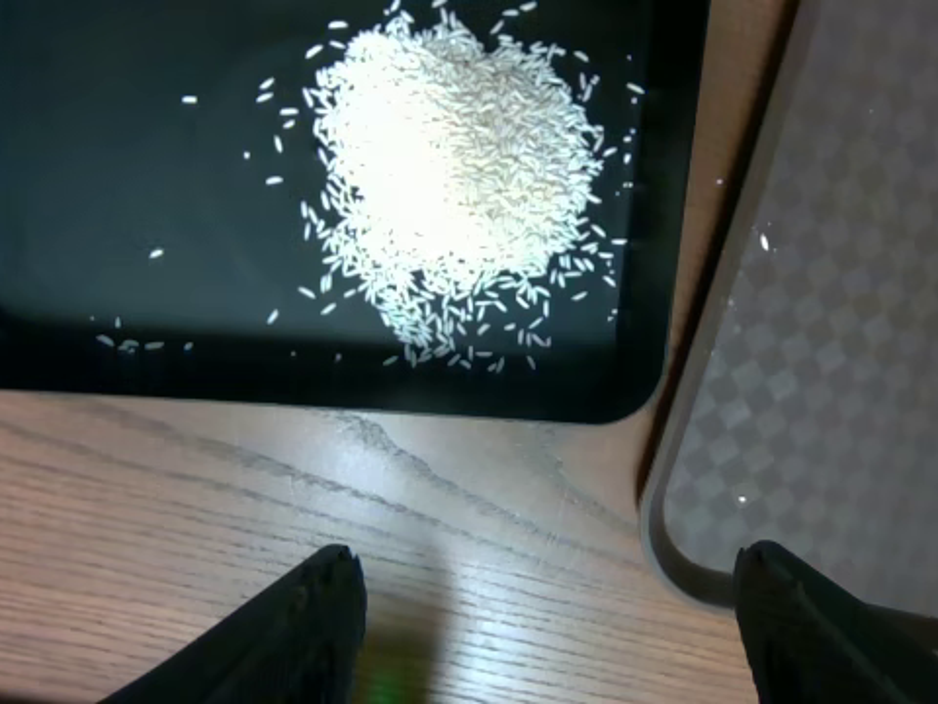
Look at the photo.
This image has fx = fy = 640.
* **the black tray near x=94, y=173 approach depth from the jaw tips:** 0.172 m.
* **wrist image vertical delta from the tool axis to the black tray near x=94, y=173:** Up by 0.029 m.
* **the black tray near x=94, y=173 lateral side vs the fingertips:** Left.
